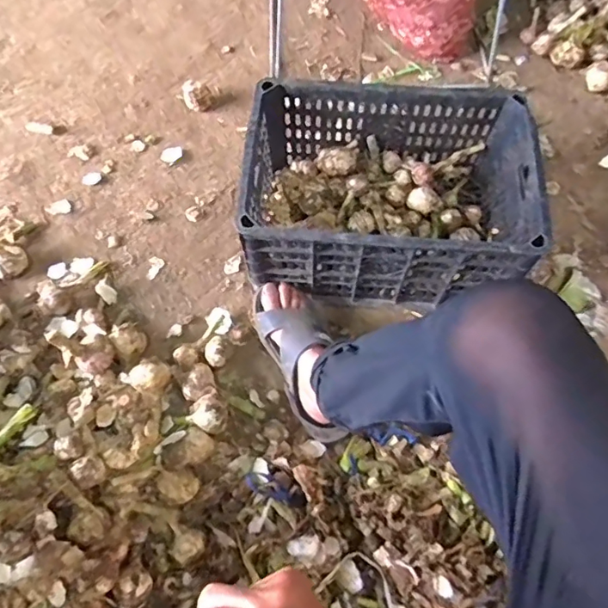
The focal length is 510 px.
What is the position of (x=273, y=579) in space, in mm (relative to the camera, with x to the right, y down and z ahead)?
(-22, 192, 354)

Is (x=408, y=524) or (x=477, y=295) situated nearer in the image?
(x=477, y=295)

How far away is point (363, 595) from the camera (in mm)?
690

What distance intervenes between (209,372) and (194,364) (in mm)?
30

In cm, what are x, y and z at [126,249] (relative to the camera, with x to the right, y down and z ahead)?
(-32.9, -10.1, 93.9)

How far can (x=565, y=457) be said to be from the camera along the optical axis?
12.77 inches

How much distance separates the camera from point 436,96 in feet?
2.644

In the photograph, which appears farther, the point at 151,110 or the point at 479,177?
the point at 151,110

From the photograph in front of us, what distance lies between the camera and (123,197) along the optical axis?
0.993m

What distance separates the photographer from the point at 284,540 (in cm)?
70.4

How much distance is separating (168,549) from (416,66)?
104.2cm

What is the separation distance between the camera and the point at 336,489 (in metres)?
0.761

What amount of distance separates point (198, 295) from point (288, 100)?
1.207ft

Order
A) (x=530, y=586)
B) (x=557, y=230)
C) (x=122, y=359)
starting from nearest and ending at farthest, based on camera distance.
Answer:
(x=530, y=586)
(x=122, y=359)
(x=557, y=230)

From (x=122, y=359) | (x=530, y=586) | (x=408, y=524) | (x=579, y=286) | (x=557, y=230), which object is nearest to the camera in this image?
(x=530, y=586)

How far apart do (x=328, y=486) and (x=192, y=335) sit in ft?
1.089

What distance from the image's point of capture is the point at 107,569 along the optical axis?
647 mm

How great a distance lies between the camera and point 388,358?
0.492 meters

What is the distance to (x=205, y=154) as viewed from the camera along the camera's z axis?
1.040 metres

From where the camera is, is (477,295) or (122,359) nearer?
(477,295)

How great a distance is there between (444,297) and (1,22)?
3.954 feet

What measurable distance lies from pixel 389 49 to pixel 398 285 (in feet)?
2.013

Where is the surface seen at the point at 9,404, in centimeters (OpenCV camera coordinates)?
(-45.2, 15.4, 77.8)
